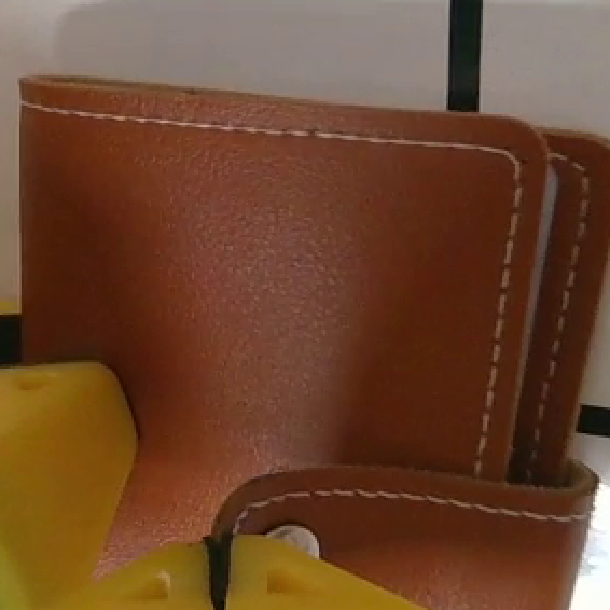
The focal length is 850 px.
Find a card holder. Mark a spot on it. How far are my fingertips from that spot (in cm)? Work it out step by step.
Where the fingertips would meet: at (220, 590), depth ≈ 9.3 cm
Card holder: at (311, 283), depth ≈ 10.4 cm
Ahead = object depth - fingertip depth = 10.4 - 9.3 = 1.1 cm
Right of the fingertips ≈ 1.1 cm
Down from the fingertips ≈ -3.4 cm
Distance = sqrt(ahead^2 + right^2 + down^2) = sqrt(1.1^2 + 1.1^2 + (-3.4)^2) = 3.7 cm
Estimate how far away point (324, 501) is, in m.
0.102
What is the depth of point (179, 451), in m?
0.119
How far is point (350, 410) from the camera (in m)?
0.105
